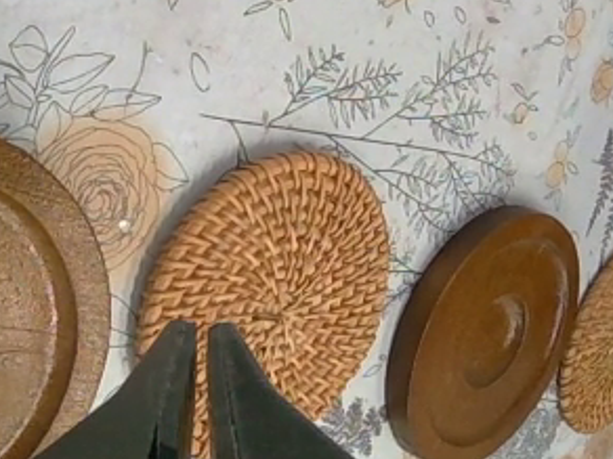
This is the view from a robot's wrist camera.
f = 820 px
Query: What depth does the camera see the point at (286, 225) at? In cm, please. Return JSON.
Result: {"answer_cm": 23.6}
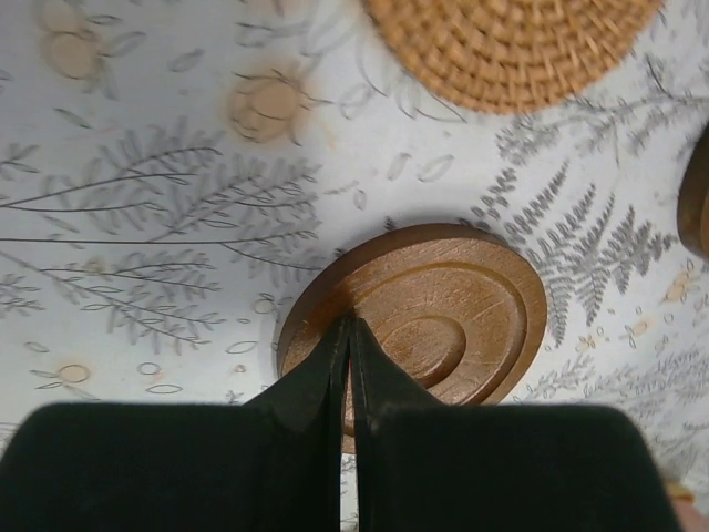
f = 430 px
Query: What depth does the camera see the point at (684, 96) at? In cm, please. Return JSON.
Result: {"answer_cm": 15.0}
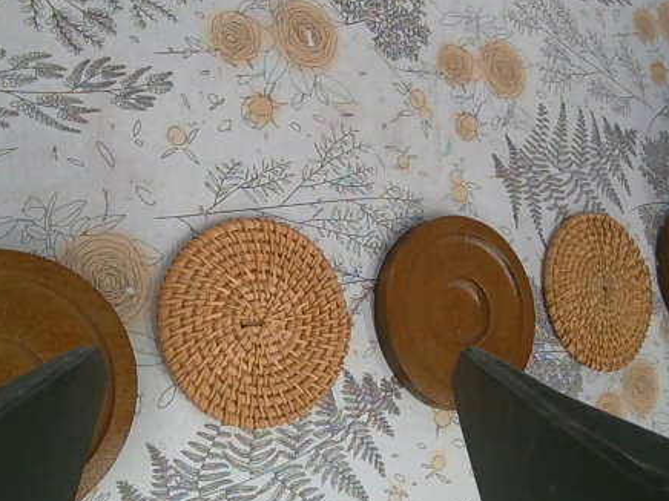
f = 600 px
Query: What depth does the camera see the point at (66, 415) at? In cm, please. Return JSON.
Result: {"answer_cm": 12.0}
